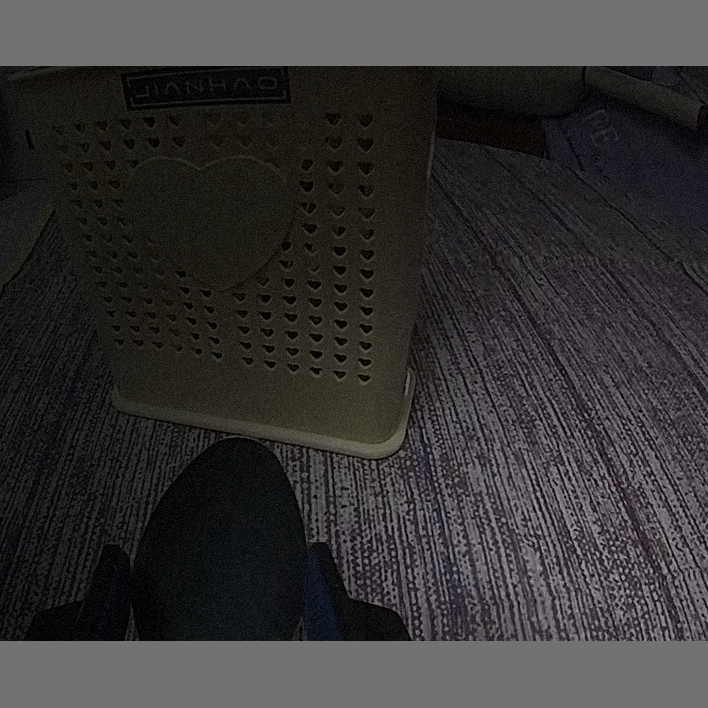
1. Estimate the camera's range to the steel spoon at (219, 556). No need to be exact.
approximately 120 millimetres
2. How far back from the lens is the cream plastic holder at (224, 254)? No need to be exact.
approximately 188 millimetres
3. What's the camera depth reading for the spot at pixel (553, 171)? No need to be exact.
approximately 545 millimetres
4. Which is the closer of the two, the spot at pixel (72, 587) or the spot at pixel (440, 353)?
the spot at pixel (72, 587)
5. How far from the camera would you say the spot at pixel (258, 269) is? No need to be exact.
approximately 190 millimetres
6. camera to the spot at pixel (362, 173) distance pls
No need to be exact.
approximately 163 millimetres
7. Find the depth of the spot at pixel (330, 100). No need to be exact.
approximately 151 millimetres
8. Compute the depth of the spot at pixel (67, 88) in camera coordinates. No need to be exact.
approximately 158 millimetres
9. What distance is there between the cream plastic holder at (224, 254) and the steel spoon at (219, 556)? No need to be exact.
approximately 105 millimetres
